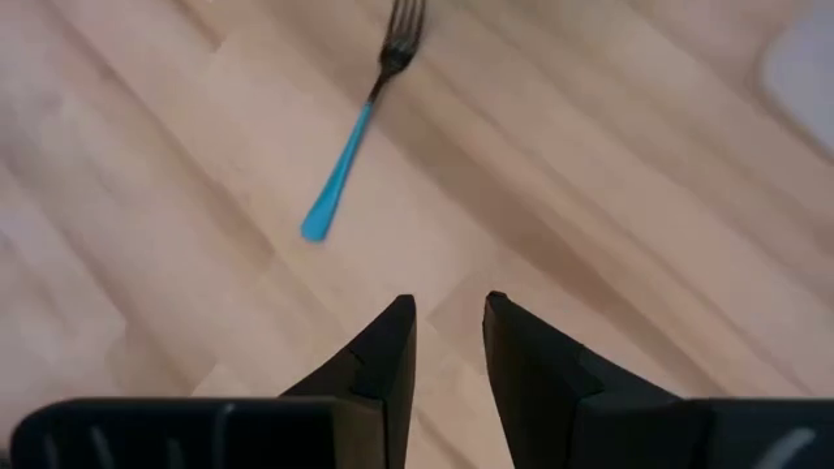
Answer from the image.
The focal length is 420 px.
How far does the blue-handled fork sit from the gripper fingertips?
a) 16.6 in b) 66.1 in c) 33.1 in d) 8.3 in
d
